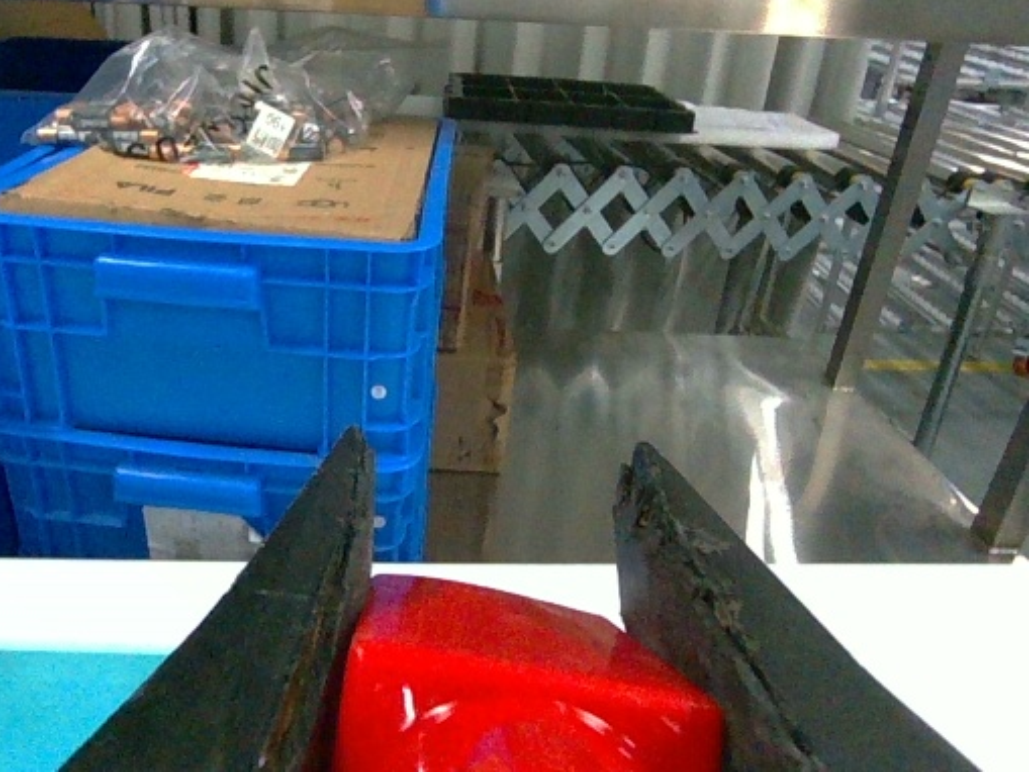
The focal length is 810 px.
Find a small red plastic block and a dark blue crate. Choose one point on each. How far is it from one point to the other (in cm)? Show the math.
Small red plastic block: pixel (470, 680), depth ≈ 7.0 cm
Dark blue crate: pixel (201, 336), depth ≈ 53.4 cm
Offset across the image ≈ 13.6 cm
Depth offset = 53.4 − 7.0 = 46.4 cm
Straight-line distance = √(offset across the image² + depth offset²) = √(13.6² + 46.4²) = 48.4 cm
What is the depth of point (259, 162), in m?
0.710
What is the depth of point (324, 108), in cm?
74.3
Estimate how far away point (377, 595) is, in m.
0.084
